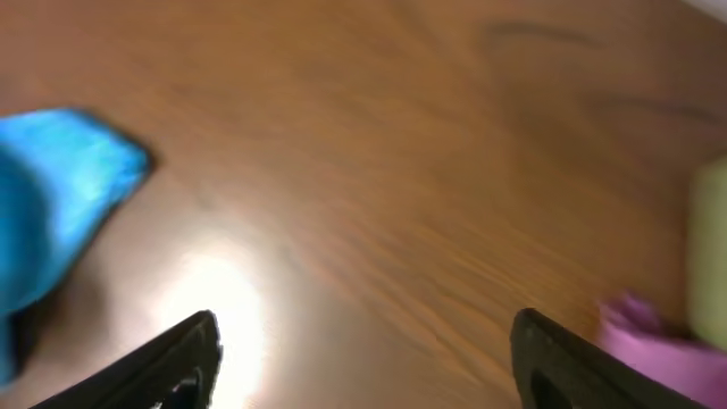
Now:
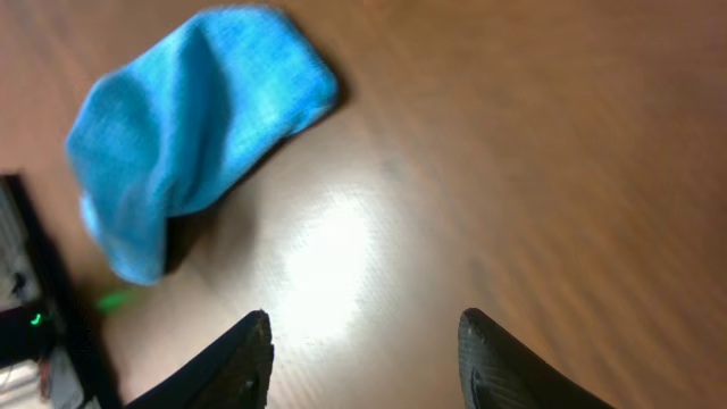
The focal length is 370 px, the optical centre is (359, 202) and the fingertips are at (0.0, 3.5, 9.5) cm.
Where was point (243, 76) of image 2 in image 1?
[54, 167]
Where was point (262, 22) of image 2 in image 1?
[63, 120]
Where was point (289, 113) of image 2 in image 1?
[108, 186]
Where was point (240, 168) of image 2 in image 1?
[75, 245]
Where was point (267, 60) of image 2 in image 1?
[74, 150]
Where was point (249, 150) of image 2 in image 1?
[80, 227]
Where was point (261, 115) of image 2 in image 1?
[83, 194]
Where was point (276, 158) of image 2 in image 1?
[108, 226]
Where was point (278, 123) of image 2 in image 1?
[102, 197]
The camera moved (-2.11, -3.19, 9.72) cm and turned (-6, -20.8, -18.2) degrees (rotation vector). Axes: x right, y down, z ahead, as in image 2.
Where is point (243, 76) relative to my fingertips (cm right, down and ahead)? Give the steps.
Match in image 1: (54, 167)
Lens distortion: small, but the parallax is too slight for a reliable depth
Depth by eye ≈ 27.6 cm
Right of the camera = (x - centre x) · depth / focal length = (243 - 359) · 27.6 / 370 = -8.7 cm
Down from the camera = (y - centre y) · depth / focal length = (76 - 202) · 27.6 / 370 = -9.4 cm
Offset = (right, down, depth) - fingertips = (-8.7, -9.4, 27.6) - (0.0, 3.5, 9.5) = (-8.7, -12.9, 18.1) cm
Between the fingers? no
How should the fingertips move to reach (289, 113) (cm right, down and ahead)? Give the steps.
Match in image 1: (108, 186)
Lens distortion: small
Without the rotation = (108, 186) rotated by (6, 20.8, 18.2) degrees = (287, 104)
Parallax in y = 104 - 113 = -9 px, too small to triangulate
Depth by eye ≈ 25.4 cm
Right of the camera = (x - centre x) · depth / focal length = (289 - 359) · 25.4 / 370 = -4.8 cm
Down from the camera = (y - centre y) · depth / focal length = (113 - 202) · 25.4 / 370 = -6.1 cm
Offset = (right, down, depth) - fingertips = (-4.8, -6.1, 25.4) - (0.0, 3.5, 9.5) = (-4.8, -9.6, 15.9) cm
Between the fingers? no
